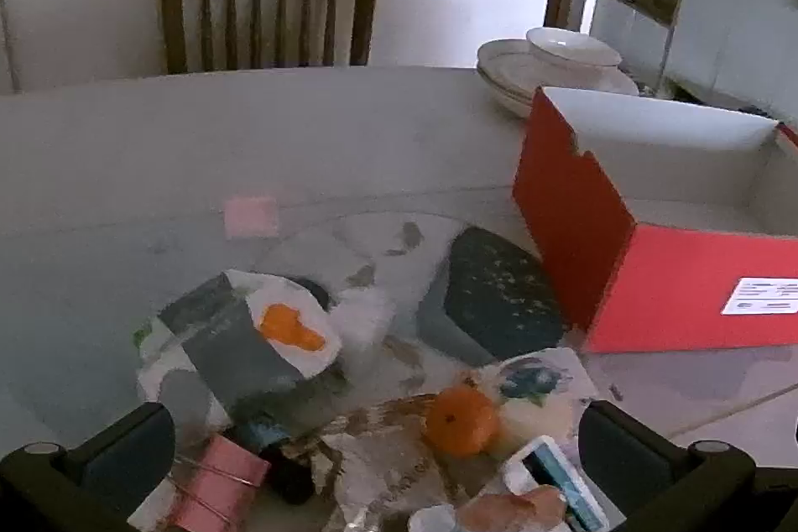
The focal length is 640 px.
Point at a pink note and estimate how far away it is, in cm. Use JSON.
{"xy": [251, 216], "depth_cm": 53.6}
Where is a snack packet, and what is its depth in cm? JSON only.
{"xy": [511, 526], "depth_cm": 30.0}
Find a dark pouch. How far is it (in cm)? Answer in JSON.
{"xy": [490, 291], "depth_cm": 46.8}
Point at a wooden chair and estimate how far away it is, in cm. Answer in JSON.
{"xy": [268, 14], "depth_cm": 144.8}
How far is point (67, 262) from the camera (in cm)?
48.1
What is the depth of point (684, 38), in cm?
201.6
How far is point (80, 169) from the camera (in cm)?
59.5
